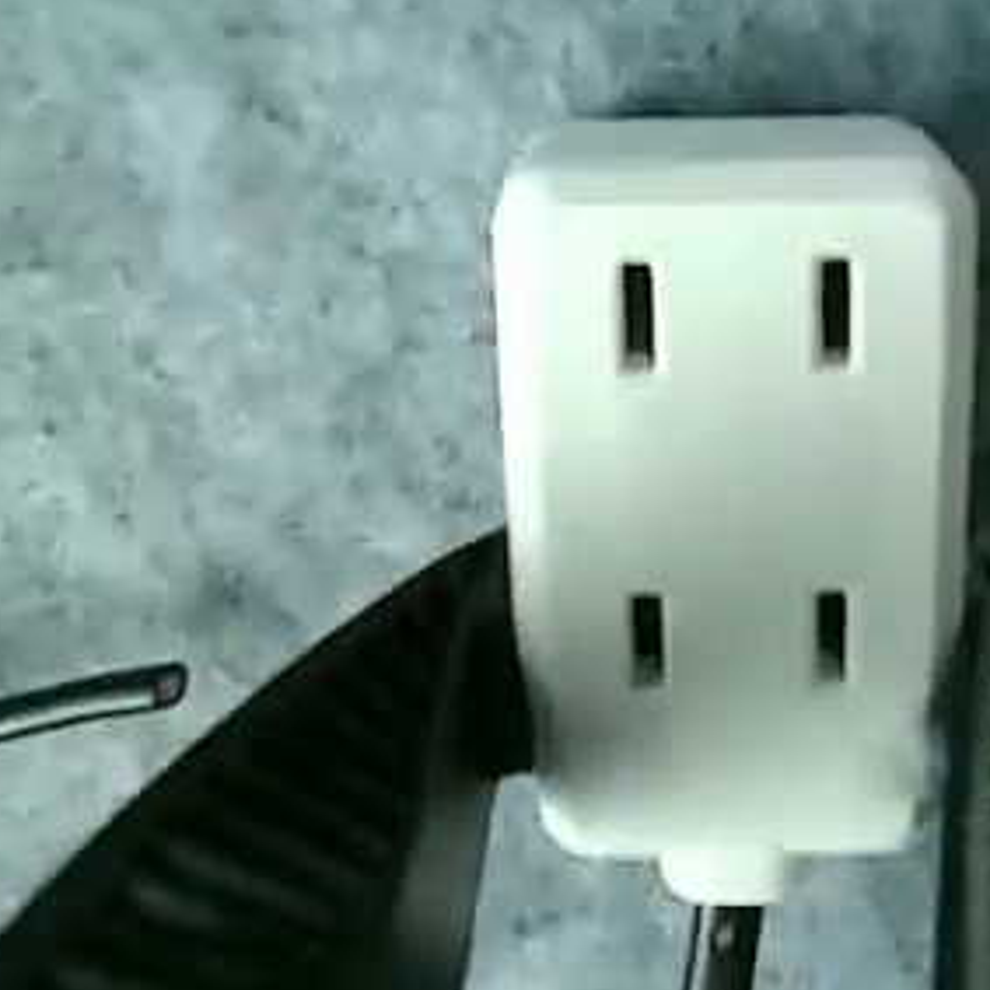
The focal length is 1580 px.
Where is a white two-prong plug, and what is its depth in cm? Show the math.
Position in the image: (729, 295)
Opposite edges: (508, 510), (963, 510)
Span in pixels = 963 - 508 = 455 px
Actual span: about 3.0 cm
Distance = focal length * actual span / span in pixels = 1580 * 3.0 / 455 = 10.4 cm
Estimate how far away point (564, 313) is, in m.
0.10
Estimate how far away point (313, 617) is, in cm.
13.1
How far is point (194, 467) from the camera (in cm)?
12.6
